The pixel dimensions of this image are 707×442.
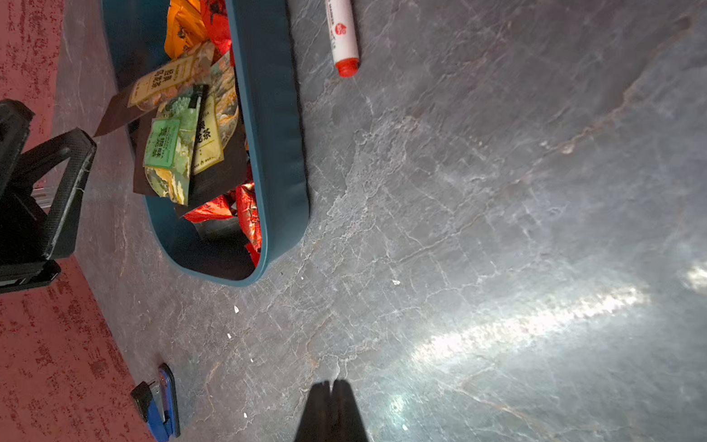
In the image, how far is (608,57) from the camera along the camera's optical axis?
150 millimetres

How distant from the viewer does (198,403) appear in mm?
478

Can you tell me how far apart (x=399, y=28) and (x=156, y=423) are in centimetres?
66.7

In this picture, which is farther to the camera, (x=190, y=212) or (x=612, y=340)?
(x=190, y=212)

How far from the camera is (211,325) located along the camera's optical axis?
1.296ft

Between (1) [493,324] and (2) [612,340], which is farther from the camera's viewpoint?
(1) [493,324]

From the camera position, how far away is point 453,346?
0.724 ft

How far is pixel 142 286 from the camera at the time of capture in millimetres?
486

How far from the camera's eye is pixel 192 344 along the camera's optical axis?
437 millimetres

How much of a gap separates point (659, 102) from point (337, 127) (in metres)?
0.167

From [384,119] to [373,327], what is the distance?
0.152m

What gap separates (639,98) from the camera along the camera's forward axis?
148 mm

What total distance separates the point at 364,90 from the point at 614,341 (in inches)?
7.75

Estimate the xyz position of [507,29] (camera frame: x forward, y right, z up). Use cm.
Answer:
(16.5, 7.8, 9.1)

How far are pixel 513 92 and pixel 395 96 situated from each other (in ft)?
0.218

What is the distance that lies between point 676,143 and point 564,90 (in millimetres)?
49

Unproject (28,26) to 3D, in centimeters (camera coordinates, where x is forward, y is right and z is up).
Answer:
(41.5, -48.4, 27.0)

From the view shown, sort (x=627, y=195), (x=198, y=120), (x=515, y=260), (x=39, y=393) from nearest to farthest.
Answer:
(x=627, y=195), (x=515, y=260), (x=198, y=120), (x=39, y=393)

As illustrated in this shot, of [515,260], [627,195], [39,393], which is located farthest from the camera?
[39,393]

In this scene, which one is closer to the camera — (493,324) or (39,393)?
(493,324)

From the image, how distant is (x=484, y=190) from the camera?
18.8 cm

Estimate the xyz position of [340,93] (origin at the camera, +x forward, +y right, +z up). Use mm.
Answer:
(219, -10, 85)

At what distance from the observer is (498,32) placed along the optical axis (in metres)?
0.167
